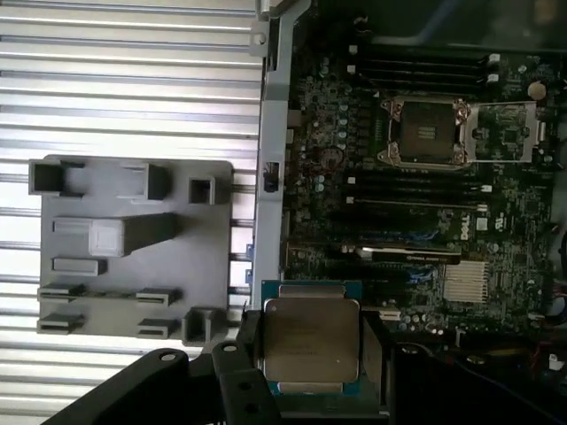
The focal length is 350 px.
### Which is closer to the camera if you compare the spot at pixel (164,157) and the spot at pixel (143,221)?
the spot at pixel (143,221)

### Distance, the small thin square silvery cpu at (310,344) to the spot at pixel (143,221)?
about 0.210 metres

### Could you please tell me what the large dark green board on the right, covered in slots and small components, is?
It is a computer motherboard.

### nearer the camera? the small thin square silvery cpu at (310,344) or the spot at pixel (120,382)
the spot at pixel (120,382)

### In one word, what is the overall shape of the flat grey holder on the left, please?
Rectangular

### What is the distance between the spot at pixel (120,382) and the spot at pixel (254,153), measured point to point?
about 0.332 metres

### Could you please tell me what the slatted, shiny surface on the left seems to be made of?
It seems to be made of metal.

